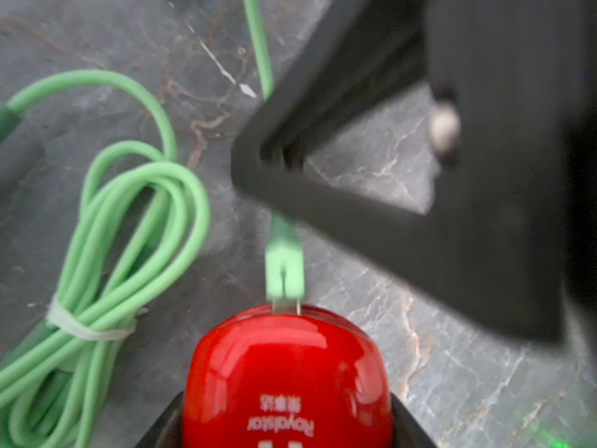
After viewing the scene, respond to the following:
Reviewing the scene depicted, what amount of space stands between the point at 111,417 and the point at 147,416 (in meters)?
0.011

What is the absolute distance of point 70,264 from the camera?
79 millimetres

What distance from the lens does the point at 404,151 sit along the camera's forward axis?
0.130m

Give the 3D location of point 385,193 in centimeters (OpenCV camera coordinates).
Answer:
(3.6, -1.2, 12.6)

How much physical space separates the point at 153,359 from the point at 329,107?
3.62 inches

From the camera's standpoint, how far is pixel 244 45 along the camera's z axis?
0.360 ft

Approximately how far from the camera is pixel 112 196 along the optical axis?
0.080 meters

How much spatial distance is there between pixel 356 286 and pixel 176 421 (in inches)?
3.01

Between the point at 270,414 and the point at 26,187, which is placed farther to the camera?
the point at 26,187

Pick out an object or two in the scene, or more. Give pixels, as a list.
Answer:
- green plug (283,260)
- bundled green cable (123,251)
- red electric shaver (286,379)

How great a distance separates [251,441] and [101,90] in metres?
0.105

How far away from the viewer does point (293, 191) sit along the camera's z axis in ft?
0.223

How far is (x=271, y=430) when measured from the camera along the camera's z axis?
60 mm

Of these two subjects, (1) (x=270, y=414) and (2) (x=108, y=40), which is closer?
(1) (x=270, y=414)

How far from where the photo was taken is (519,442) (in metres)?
0.144

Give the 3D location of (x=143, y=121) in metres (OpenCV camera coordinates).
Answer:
(-0.052, -0.032, 0.098)

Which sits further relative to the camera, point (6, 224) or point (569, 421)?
point (569, 421)

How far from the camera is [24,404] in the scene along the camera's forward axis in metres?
0.075
